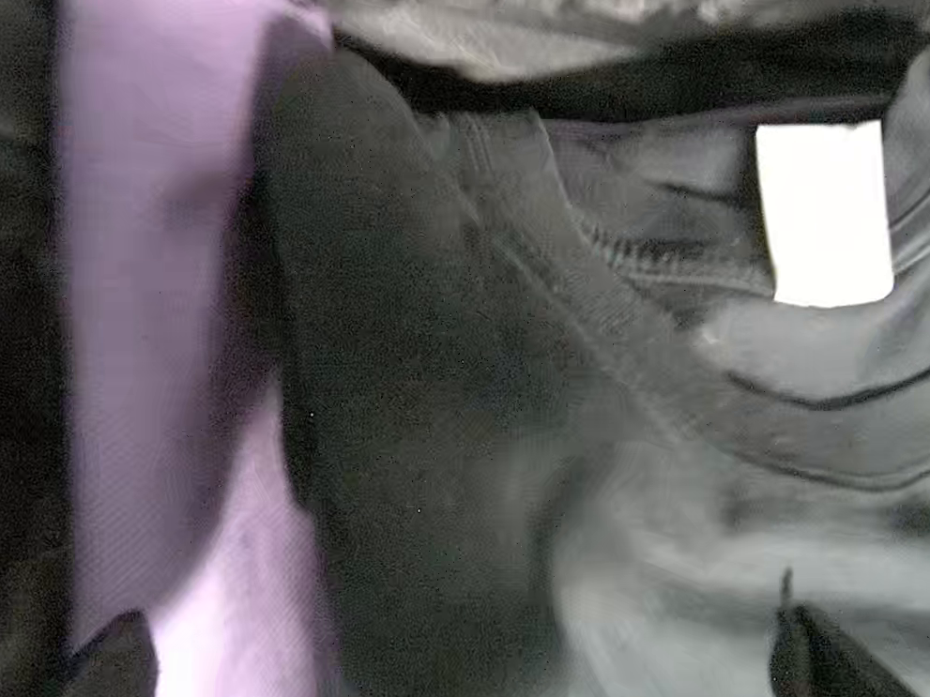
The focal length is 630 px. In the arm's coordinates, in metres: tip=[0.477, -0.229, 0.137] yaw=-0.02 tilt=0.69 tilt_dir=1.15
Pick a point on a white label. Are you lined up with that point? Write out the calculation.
White label: at (816, 159)
Spot straight below the gripper: (416, 597)
Error right in the picture ~ 0.110 m
Error up in the picture ~ 0.092 m
Picture right, in the arm's axes = (cos(yaw), sin(yaw)) = (cos(-0.02), sin(-0.02)) = (1.000, -0.020)
Picture up, in the arm's axes = (-sin(yaw), cos(yaw)) = (0.020, 1.000)
Move = error right * picture right + error up * picture up = 0.110 * (1.000, -0.020) + 0.092 * (0.020, 1.000) = (0.112, 0.090) m
Goal = tip + move = (0.477, -0.229) + (0.112, 0.090) = (0.589, -0.139) m
Distance to move = sqrt(0.112**2 + 0.090**2) = 0.144 m
Lined up (within 0.02 m)? 0.144 >= 0.02, so no
